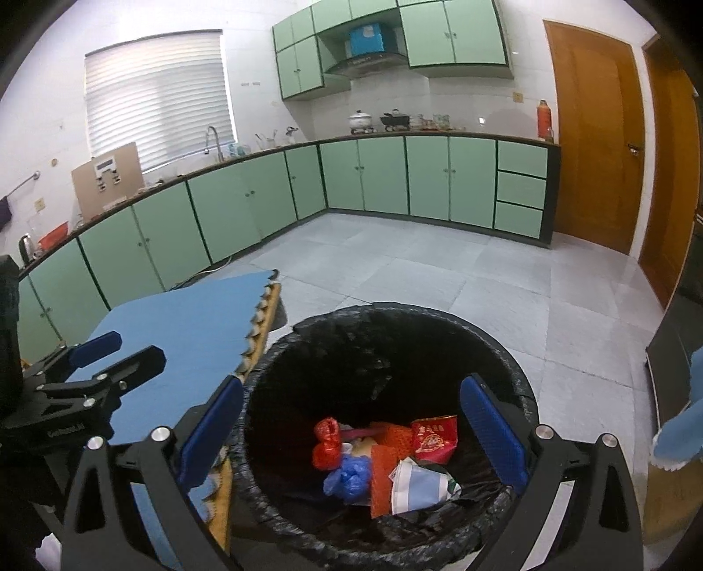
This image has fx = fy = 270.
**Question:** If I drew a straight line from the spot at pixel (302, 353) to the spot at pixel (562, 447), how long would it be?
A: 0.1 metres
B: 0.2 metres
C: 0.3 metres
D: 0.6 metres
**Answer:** C: 0.3 metres

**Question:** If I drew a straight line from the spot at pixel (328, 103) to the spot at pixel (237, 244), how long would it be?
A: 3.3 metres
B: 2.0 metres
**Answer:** B: 2.0 metres

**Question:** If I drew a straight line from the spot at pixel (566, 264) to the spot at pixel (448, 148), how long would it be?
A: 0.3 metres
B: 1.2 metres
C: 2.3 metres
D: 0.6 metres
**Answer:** B: 1.2 metres

